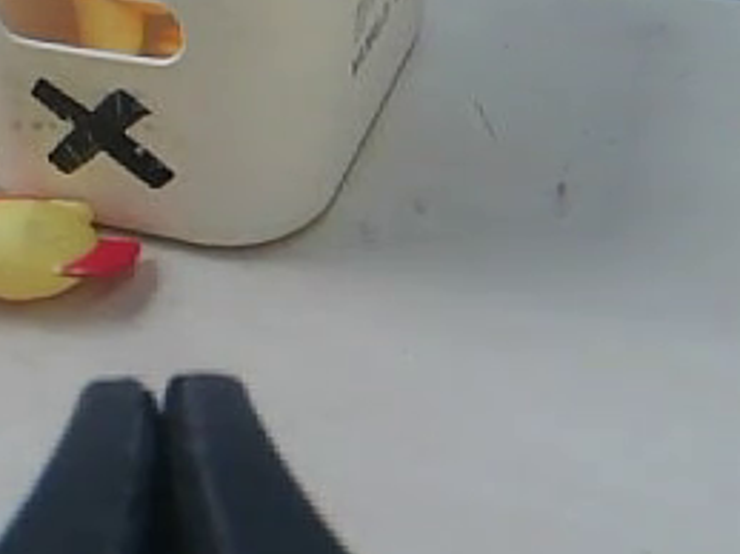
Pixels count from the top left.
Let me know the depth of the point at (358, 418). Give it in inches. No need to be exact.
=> Looks like 20 inches.
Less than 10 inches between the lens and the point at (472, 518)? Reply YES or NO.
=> NO
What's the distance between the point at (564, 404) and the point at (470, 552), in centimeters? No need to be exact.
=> It comes to 7 centimeters.
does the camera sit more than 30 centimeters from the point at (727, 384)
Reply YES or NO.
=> YES
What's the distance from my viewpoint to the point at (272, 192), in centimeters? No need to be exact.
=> Roughly 55 centimeters from the viewpoint.
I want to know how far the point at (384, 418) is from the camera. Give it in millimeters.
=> Depth: 499 millimeters.
